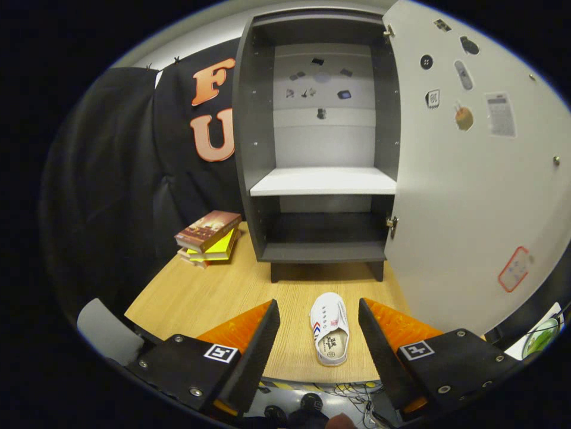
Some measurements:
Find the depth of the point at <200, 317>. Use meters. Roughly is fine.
around 0.44 m
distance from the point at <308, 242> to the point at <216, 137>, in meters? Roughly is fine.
around 0.74 m
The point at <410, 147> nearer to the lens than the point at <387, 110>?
yes
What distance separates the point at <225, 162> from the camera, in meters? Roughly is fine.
around 0.90 m
